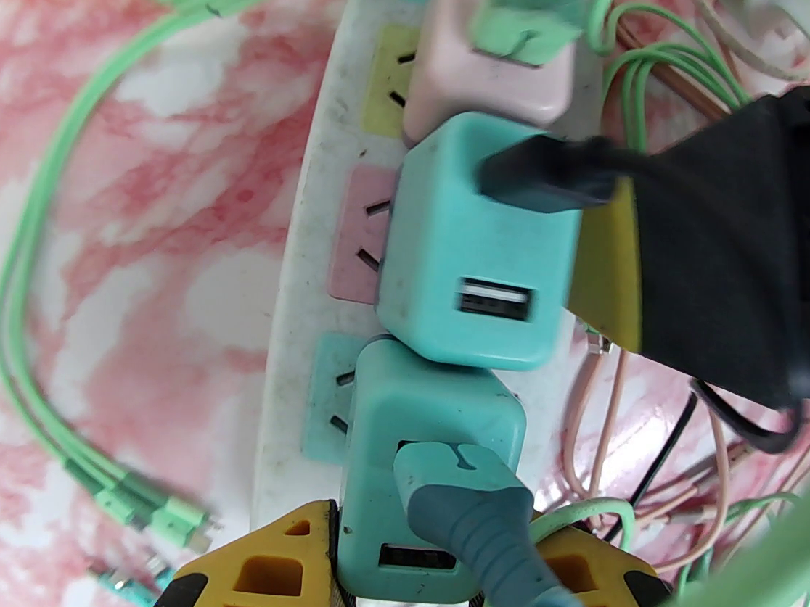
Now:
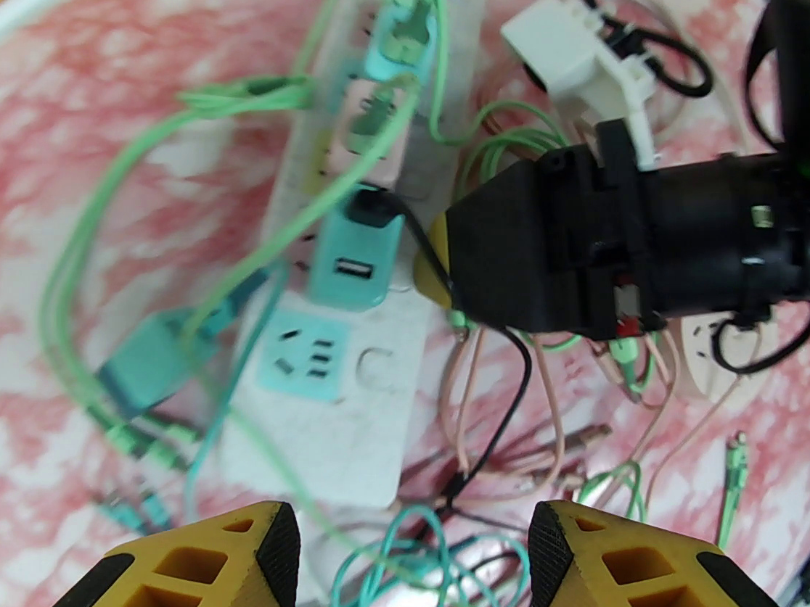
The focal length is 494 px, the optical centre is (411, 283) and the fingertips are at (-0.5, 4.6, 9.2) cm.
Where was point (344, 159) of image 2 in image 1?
[458, 68]
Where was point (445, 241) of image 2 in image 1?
[632, 231]
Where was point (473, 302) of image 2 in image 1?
[683, 346]
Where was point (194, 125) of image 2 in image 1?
[182, 36]
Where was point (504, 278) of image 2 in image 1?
[744, 304]
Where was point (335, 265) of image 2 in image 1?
[457, 291]
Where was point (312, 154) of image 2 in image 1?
[372, 65]
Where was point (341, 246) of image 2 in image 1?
[468, 250]
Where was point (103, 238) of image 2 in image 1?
[61, 220]
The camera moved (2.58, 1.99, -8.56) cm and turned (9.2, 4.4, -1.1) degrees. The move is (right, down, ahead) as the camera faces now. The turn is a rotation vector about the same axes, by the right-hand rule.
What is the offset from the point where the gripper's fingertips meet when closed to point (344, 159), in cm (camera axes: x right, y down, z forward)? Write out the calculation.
In image 1: (458, 68)
Lens distortion: small
With the camera's turn undone = (458, 68) rotated by (-9.2, -4.4, 1.1) degrees = (422, 158)
Disparity in x = 422 - 344 = 78 px
Pixels from centre = 422 - 411 = 11 px
Depth = (focal length * move right - pixels from centre * move ahead) / disparity = (494 * 2.58 - 11 * (-8.56)) / 78 = (1274.52 - (-94.16)) / 78 = 1368.68 / 78 = 17.5 cm
Right of the camera = (x - centre x) * depth / focal length = (344 - 411) * 17.5 / 494 = -2.4 cm
Down from the camera = (y - centre y) * depth / focal length = (159 - 283) * 17.5 / 494 = -4.4 cm
Offset = (right, down, depth) - fingertips = (-2.4, -4.4, 17.5) - (-0.5, 4.6, 9.2) = (-1.9, -9.0, 8.3) cm
Would the fingertips close on that exact spot? no
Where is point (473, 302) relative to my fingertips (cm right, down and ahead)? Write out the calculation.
In image 1: (683, 346)
Lens distortion: too large to triangulate
Estimated depth ≈ 16.8 cm
Right of the camera = (x - centre x) * depth / focal length = (473 - 411) * 16.8 / 494 = 2.1 cm
Down from the camera = (y - centre y) * depth / focal length = (302 - 283) * 16.8 / 494 = 0.6 cm
Offset = (right, down, depth) - fingertips = (2.1, 0.6, 16.8) - (-0.5, 4.6, 9.2) = (2.6, -4.0, 7.6) cm
Would the fingertips close on that exact spot? no
